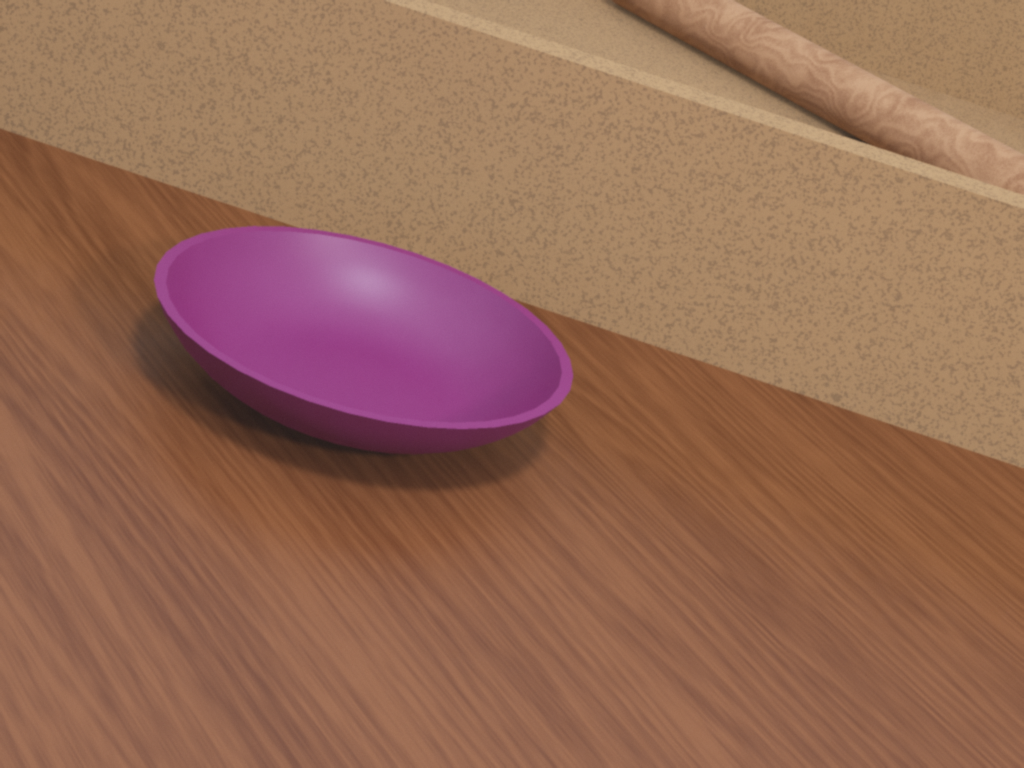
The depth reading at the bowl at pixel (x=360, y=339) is 61.9 centimetres.
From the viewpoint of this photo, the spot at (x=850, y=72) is 92.1 centimetres away.
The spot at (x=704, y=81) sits 94.1 centimetres from the camera.
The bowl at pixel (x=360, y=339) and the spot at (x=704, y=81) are 36.1 centimetres apart.
